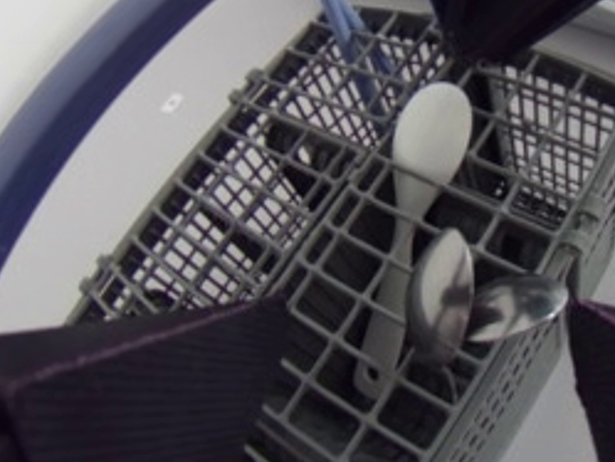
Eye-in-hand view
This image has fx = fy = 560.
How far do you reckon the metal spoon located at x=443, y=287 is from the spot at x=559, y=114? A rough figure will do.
0.09 meters
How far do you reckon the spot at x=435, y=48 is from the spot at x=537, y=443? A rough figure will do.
0.18 meters
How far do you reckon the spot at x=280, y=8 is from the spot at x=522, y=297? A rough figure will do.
0.41 meters
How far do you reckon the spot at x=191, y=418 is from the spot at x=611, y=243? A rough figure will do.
0.23 meters
